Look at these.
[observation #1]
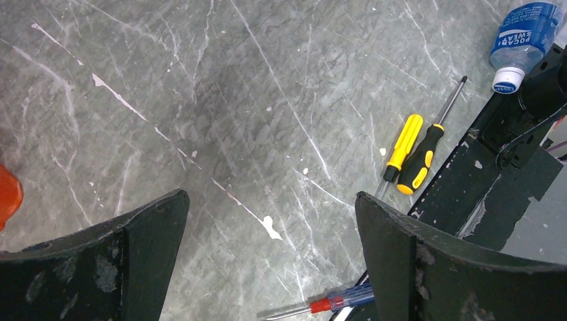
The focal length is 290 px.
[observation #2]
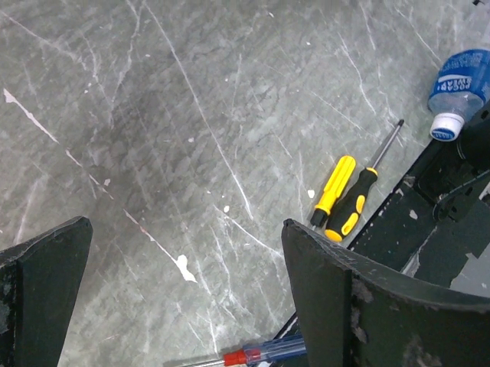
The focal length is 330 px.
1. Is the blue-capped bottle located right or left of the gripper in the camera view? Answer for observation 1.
Right.
